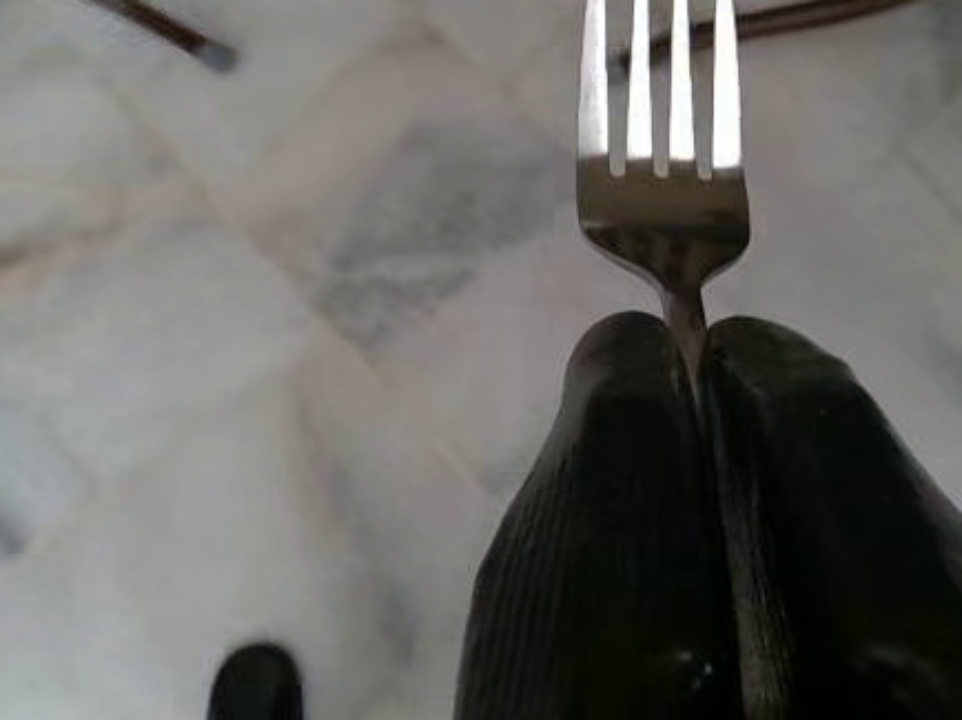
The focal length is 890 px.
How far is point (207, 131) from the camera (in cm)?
83.4
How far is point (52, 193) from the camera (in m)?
0.832
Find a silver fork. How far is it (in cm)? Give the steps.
Location: (674, 222)
Edge pixels: (577, 167), (741, 167)
Size in pixels = 741 - 577 = 164 px
Physical size ≈ 2.2 cm
Depth = focal length * physical size / size in pixels = 890 * 2.2 / 164 = 11.9 cm
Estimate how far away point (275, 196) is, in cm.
80.5
